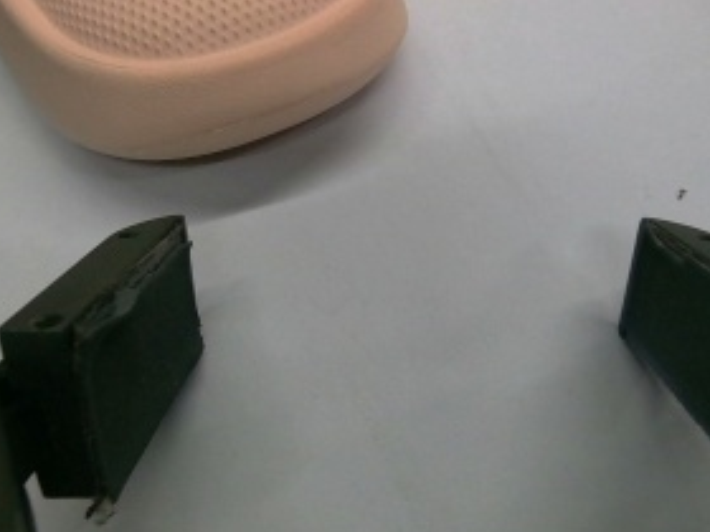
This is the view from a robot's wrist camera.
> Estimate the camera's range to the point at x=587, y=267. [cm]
about 11 cm
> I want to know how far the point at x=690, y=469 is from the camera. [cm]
about 9 cm
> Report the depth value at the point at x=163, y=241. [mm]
about 86 mm
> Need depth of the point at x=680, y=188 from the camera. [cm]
about 12 cm
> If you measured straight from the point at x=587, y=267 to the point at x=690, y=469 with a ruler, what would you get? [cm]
about 4 cm
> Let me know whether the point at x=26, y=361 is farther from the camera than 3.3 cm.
yes
